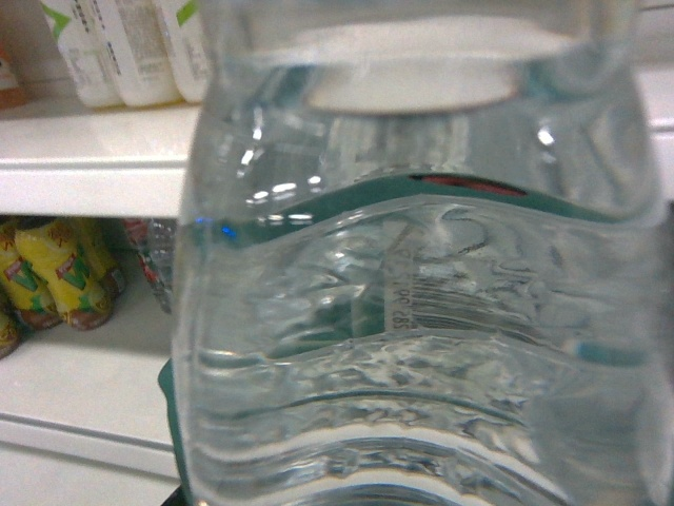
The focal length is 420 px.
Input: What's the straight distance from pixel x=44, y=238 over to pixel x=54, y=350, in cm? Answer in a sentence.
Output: Pixel x=44, y=238 and pixel x=54, y=350 sit about 16.4 cm from each other.
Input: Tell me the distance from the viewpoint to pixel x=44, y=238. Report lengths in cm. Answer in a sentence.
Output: The distance from the camera to pixel x=44, y=238 is 53.2 cm.
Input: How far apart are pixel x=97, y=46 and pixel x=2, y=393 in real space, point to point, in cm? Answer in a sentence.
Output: The distance of pixel x=97, y=46 from pixel x=2, y=393 is about 43.8 cm.
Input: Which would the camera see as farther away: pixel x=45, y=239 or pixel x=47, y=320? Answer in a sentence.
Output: Of pixel x=45, y=239 and pixel x=47, y=320, the one sitting further away is pixel x=47, y=320.
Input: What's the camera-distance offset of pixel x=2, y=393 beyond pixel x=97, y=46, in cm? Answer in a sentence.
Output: In this image, pixel x=2, y=393 is behind pixel x=97, y=46 by roughly 13.5 cm.
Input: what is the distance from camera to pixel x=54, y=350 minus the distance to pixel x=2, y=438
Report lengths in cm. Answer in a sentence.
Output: The camera's distance to pixel x=54, y=350 is greater than its distance to pixel x=2, y=438 by 8.6 cm.
